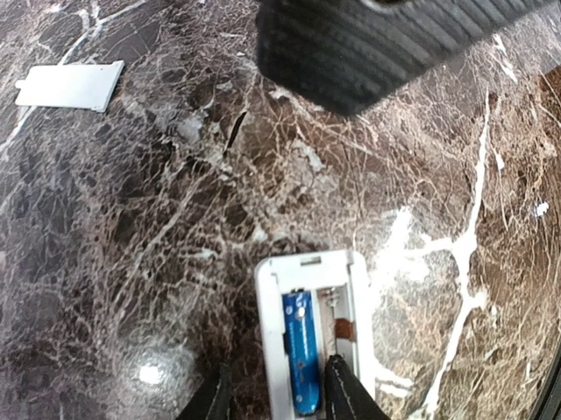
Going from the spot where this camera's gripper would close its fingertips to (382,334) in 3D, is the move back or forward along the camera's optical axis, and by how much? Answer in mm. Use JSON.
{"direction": "forward", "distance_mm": 17}

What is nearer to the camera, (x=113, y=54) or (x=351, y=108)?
(x=351, y=108)

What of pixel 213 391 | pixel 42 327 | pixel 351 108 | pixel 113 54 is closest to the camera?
pixel 351 108

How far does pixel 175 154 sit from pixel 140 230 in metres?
0.033

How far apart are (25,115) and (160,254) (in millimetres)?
104

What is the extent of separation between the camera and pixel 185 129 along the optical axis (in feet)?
0.381

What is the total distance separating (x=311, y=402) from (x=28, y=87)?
192 mm

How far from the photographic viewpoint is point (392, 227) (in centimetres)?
11.7

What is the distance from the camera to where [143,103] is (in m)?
0.116

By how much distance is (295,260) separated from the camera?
0.309 ft

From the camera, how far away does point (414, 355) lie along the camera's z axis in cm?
10.9

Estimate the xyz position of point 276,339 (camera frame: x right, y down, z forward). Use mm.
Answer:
(1, 39, 87)

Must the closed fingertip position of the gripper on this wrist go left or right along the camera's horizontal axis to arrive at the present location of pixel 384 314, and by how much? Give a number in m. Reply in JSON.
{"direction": "right", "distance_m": 0.043}

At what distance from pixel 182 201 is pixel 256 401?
0.272ft

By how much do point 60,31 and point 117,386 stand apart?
0.604 feet

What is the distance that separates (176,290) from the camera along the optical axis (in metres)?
0.106

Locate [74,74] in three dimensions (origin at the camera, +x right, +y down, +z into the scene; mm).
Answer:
(-97, -67, 115)

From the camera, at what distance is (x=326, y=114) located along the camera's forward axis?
0.123 m

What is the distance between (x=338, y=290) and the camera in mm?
98

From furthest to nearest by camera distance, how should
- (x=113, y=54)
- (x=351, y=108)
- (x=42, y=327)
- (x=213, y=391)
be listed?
1. (x=113, y=54)
2. (x=42, y=327)
3. (x=213, y=391)
4. (x=351, y=108)

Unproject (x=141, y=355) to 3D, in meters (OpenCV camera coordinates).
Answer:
(-0.051, 0.056, 0.100)

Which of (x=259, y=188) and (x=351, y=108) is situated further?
(x=259, y=188)

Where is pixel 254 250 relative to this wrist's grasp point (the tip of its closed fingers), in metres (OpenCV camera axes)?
(-0.009, -0.039, 0.018)

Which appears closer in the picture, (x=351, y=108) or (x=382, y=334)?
(x=351, y=108)

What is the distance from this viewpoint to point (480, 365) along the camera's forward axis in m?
0.111

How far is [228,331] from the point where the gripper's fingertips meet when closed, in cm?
2.5

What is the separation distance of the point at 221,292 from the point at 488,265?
125mm
